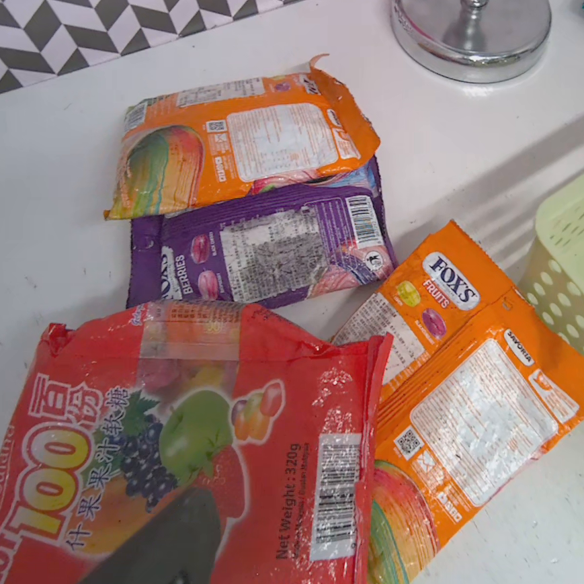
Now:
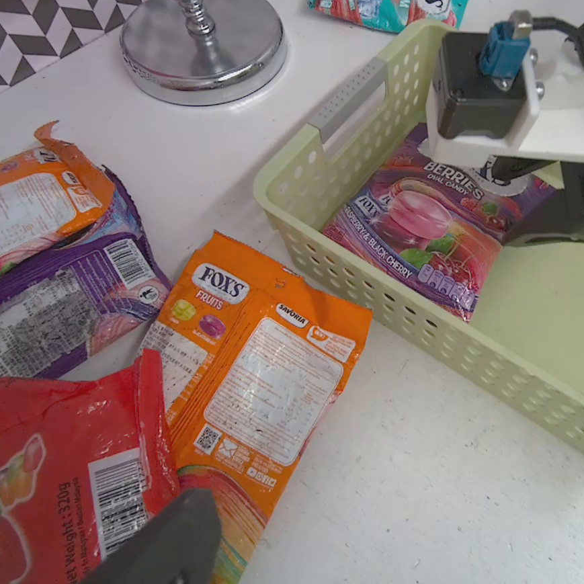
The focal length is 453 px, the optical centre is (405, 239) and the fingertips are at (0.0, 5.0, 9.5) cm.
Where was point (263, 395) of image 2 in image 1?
[470, 420]
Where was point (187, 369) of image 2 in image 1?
[401, 358]
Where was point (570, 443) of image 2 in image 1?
out of view
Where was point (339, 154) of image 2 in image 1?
out of view
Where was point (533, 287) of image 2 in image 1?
out of view
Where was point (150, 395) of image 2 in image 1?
[378, 381]
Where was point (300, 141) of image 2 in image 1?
out of view
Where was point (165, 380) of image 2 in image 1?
[385, 366]
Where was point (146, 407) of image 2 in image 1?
[374, 394]
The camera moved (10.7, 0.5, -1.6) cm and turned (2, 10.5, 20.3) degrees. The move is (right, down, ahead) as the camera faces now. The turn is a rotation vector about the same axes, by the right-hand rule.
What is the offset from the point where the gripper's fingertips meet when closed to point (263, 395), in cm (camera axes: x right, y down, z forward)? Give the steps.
Match in image 1: (470, 420)
Lens distortion: small
Without the rotation = (470, 420) rotated by (-2, -10.5, -20.3) degrees = (449, 415)
Disparity in x = 449 − 263 = 186 px
Pixels from centre = 449 − 405 = 44 px
Depth = (focal length × move right − pixels from centre × move ahead) / disparity = (453 × 10.7 − 44 × (-1.6)) / 186 = (4847.1 − (-70.4)) / 186 = 4917.5 / 186 = 26.4 cm
Right of the camera ≈ -8.4 cm
Down from the camera ≈ 8.6 cm
Offset = (right, down, depth) − fingertips = (-8.4, 8.6, 26.4) − (0.0, 5.0, 9.5) = (-8.4, 3.6, 16.9) cm
Between the fingers? no
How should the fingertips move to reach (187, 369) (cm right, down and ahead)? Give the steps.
Match in image 1: (401, 358)
Lens distortion: small
Without the rotation = (401, 358) rotated by (-2, -10.5, -20.3) degrees = (364, 385)
Disparity in x = 364 − 187 = 177 px
Pixels from centre = 364 − 405 = -41 px
Depth = (focal length × move right − pixels from centre × move ahead) / disparity = (453 × 10.7 − (-41) × (-1.6)) / 177 = (4847.1 − 65.6) / 177 = 4781.5 / 177 = 27.0 cm
Right of the camera ≈ -13.2 cm
Down from the camera ≈ 7.3 cm
Offset = (right, down, depth) − fingertips = (-13.2, 7.3, 27.0) − (0.0, 5.0, 9.5) = (-13.2, 2.3, 17.5) cm
Between the fingers? no
